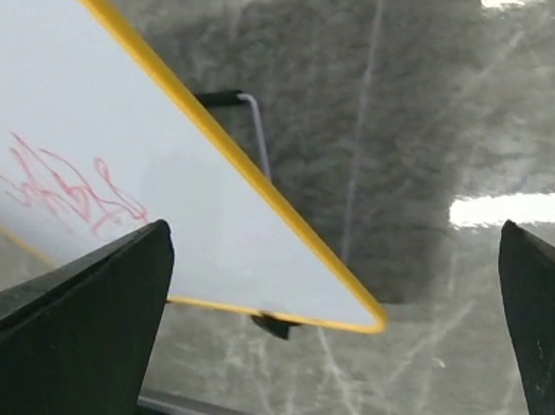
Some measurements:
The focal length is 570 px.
Question: What depth would a depth sensor at the camera report for the point at (21, 405)?
[A] 9.2cm
[B] 4.8cm
Answer: A

Question: What depth would a depth sensor at the camera report for the point at (398, 70)?
[A] 12.6cm
[B] 20.0cm
[C] 31.7cm
[D] 50.3cm
Answer: C

Question: What depth would a depth sensor at the camera report for the point at (536, 389)?
[A] 11.3cm
[B] 18.7cm
Answer: A

Question: What depth would a depth sensor at the camera report for the point at (426, 263)?
[A] 133.4cm
[B] 17.3cm
[C] 67.6cm
[D] 34.2cm
Answer: D

Question: What depth would a depth sensor at the camera report for the point at (74, 47)?
[A] 21.8cm
[B] 43.4cm
Answer: A

Question: What depth would a depth sensor at the camera report for the point at (413, 292)?
[A] 21.1cm
[B] 35.5cm
Answer: B

